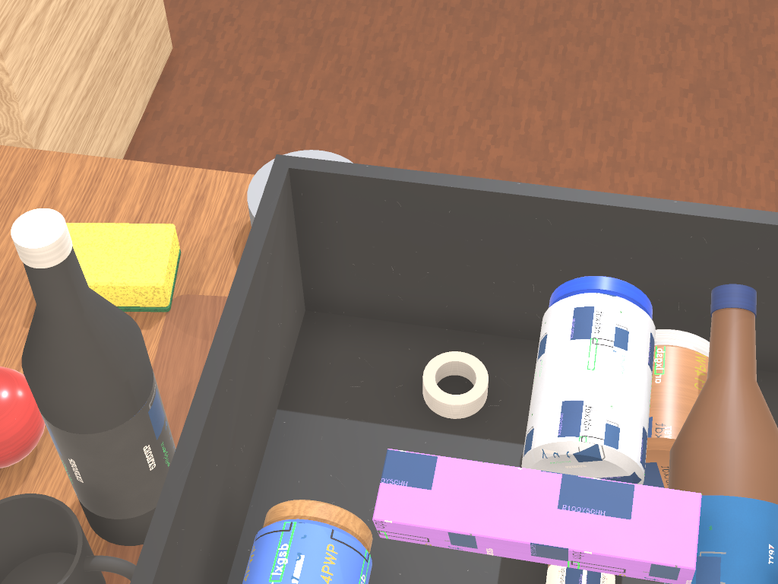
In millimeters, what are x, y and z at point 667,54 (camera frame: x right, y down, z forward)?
(575, -490, 2501)

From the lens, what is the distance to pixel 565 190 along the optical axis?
2.825 feet

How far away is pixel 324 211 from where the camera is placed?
911mm

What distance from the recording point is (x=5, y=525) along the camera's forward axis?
0.828m

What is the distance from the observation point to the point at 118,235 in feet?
3.351

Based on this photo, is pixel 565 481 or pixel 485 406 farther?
pixel 485 406

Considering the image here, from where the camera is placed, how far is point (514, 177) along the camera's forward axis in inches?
90.00

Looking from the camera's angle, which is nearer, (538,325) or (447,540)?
(447,540)

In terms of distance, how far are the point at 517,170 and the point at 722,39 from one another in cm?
58.6

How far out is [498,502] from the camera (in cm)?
72.8

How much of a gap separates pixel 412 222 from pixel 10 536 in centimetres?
36.2

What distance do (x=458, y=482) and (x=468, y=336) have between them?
266 millimetres

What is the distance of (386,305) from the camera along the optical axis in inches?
38.78

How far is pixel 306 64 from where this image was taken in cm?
250.4

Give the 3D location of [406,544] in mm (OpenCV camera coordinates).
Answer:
(13, 182, 872)

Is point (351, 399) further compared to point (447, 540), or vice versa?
point (351, 399)

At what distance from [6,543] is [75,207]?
0.356 m
